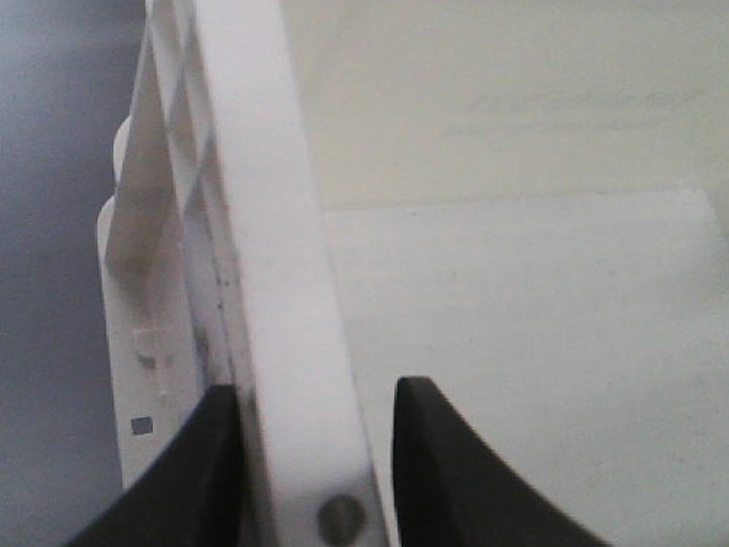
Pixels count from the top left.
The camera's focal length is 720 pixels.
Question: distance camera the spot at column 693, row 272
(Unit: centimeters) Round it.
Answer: 44

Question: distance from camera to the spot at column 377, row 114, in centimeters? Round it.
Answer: 29

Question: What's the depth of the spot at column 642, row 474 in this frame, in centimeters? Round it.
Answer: 38

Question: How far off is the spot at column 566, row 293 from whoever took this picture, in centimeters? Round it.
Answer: 40

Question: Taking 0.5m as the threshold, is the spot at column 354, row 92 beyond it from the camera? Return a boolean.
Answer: false

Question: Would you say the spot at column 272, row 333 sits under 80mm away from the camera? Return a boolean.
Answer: false

